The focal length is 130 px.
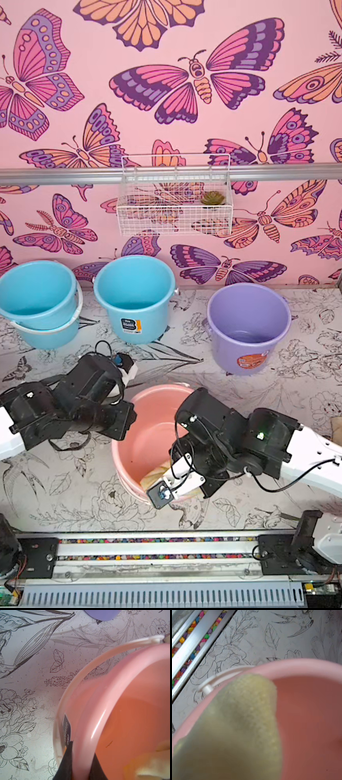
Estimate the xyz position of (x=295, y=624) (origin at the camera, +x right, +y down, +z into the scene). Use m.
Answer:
(0.092, -0.170, 0.381)

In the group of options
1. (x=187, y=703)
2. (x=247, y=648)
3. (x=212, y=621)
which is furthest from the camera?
(x=247, y=648)

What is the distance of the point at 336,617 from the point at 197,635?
440 mm

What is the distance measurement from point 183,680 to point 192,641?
2.83 inches

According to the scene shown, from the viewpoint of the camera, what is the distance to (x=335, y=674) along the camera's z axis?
0.117 m

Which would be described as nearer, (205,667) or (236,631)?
(205,667)

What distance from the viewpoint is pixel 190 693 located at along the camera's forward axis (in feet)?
0.744

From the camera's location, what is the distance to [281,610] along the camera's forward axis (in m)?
0.358

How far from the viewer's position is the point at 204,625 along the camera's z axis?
24.7 centimetres

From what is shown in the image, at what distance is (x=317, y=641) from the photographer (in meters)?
0.427

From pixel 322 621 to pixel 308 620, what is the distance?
61mm

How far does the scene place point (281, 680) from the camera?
10.8 cm

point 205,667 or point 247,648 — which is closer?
point 205,667

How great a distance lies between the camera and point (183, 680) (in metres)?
0.222

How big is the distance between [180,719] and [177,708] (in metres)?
0.019

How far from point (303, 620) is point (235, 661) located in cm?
23.5

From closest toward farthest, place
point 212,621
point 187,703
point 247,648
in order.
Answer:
point 187,703 < point 212,621 < point 247,648

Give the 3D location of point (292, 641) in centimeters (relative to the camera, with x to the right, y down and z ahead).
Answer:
(8.5, -12.7, 37.3)

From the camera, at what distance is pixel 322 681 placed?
119 millimetres

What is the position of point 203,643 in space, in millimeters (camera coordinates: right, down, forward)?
(-105, -94, 245)

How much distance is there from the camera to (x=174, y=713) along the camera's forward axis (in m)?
0.210

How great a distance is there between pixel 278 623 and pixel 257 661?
10.9 centimetres
